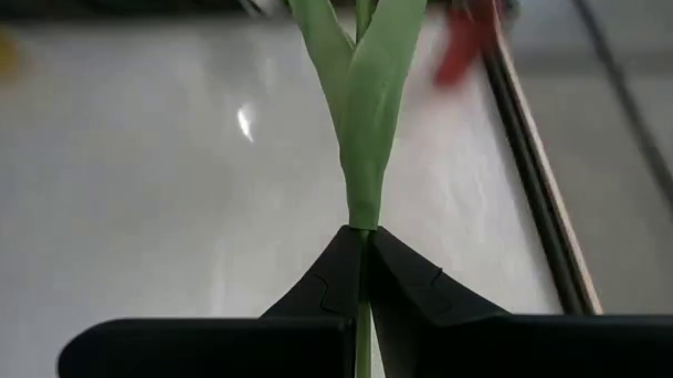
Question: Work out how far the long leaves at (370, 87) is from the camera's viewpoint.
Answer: Somewhere near 10.5 centimetres.

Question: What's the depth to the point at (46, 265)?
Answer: That's 35.6 centimetres.

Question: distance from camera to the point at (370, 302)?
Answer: 9.6 centimetres, roughly.

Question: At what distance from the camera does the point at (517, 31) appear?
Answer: Looks like 162.8 centimetres.

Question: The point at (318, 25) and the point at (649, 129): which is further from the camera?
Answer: That's the point at (649, 129).

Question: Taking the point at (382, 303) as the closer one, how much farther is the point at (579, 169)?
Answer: About 127.2 centimetres further away.

